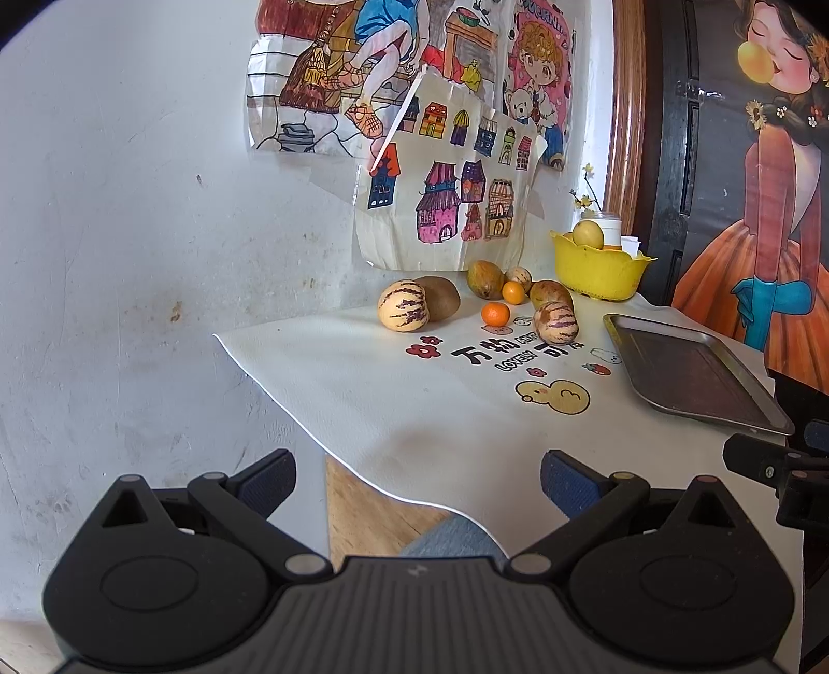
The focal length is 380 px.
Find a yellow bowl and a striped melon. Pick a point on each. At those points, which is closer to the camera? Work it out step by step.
Yellow bowl: at (602, 275), depth ~ 60.8 cm
Striped melon: at (401, 307), depth ~ 36.4 cm
Comparison: 36.4 < 60.8
Closer to the camera: striped melon
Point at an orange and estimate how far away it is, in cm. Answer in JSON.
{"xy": [496, 312], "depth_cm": 43.4}
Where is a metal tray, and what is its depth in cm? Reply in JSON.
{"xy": [683, 370], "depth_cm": 37.9}
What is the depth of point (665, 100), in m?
0.68
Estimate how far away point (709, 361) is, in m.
0.41
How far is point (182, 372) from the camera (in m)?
0.32
